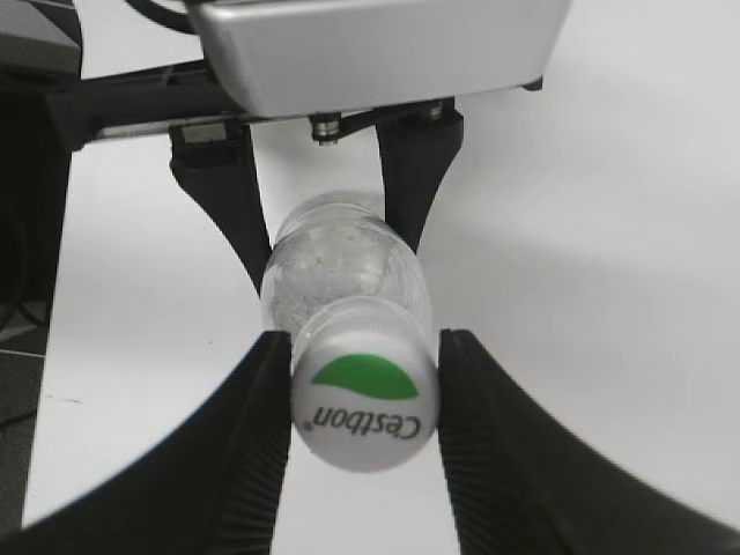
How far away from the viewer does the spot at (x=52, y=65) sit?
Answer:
10.3 inches
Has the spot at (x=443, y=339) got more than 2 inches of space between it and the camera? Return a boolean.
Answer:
true
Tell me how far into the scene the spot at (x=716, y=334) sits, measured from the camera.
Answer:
12.4 inches
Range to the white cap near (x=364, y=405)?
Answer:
4.2 inches
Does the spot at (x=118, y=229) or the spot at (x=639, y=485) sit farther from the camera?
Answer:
the spot at (x=118, y=229)
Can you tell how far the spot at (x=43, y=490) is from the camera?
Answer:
11.3 inches
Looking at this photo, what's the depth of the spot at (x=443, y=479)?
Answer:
12.1 inches
